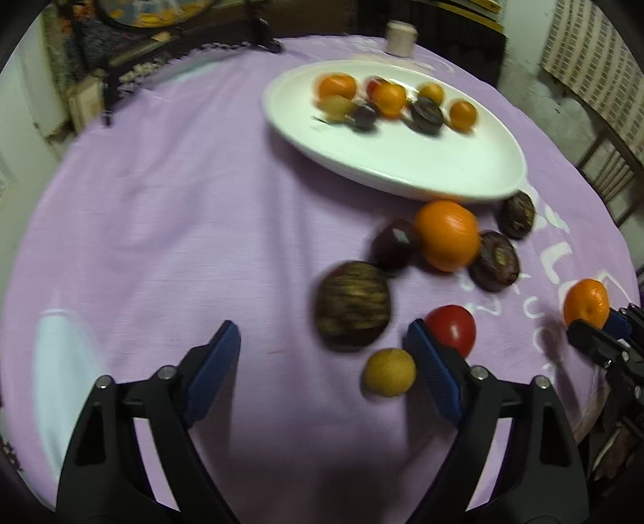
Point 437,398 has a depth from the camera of 7.5 centimetres.
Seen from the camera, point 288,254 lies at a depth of 14.1 centimetres.
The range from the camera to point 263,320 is 12.3 centimetres.
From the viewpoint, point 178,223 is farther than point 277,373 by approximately 4.0 centimetres.
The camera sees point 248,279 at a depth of 13.3 centimetres.
